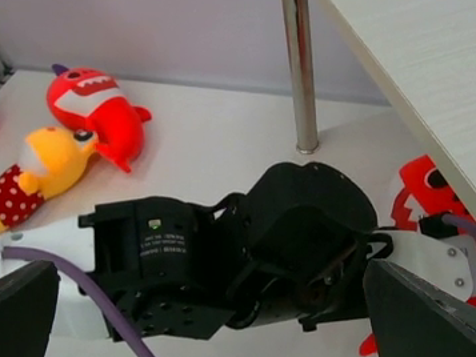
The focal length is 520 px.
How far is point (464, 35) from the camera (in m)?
0.292
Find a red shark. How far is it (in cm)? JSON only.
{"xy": [87, 100], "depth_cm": 78.0}
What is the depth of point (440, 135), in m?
0.247
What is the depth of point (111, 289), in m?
0.289
